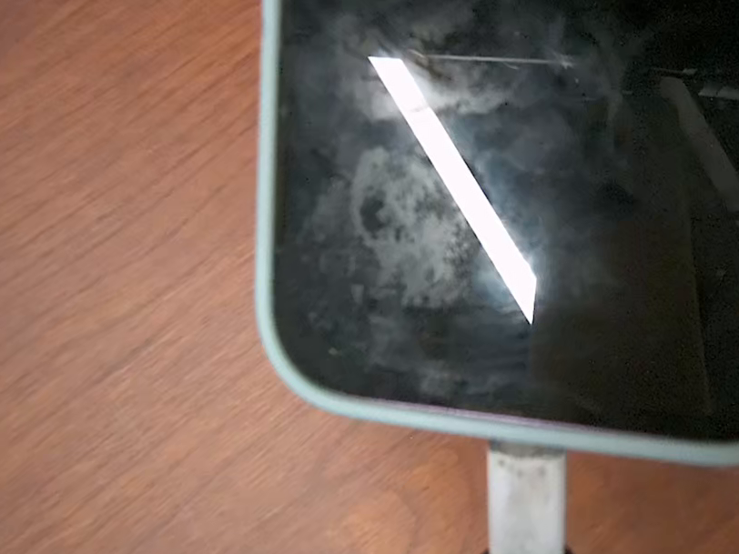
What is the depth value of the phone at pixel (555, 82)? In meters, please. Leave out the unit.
0.071
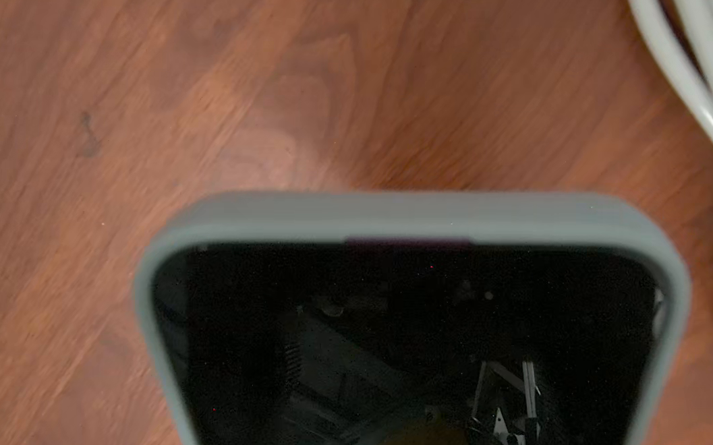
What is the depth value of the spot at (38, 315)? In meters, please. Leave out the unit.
0.189
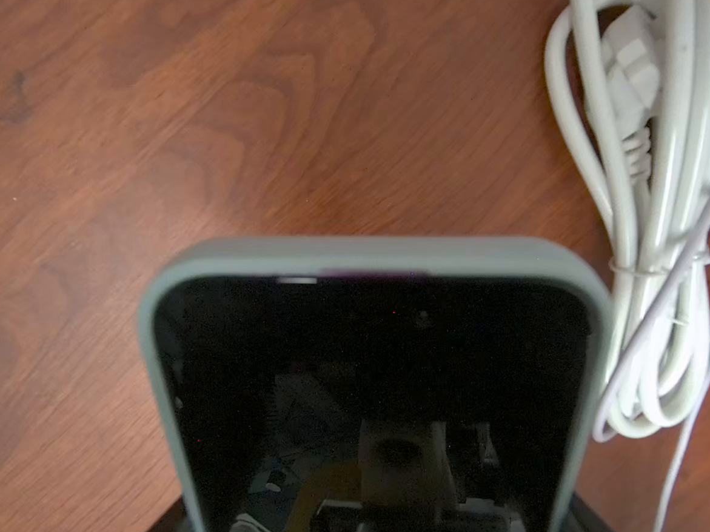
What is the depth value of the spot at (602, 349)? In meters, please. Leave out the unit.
0.061
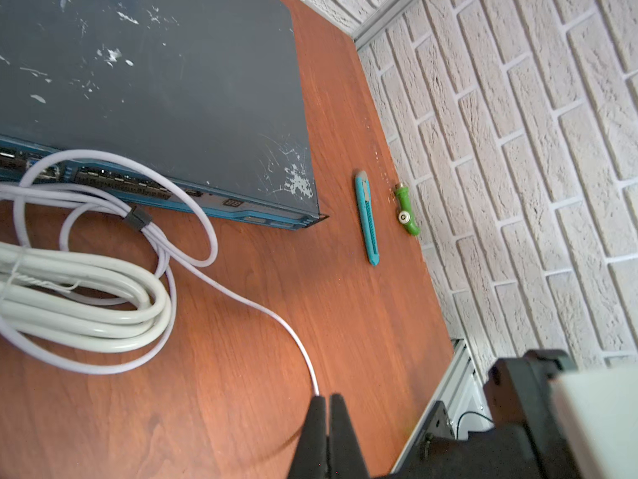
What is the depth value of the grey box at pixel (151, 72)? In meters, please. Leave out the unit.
0.213
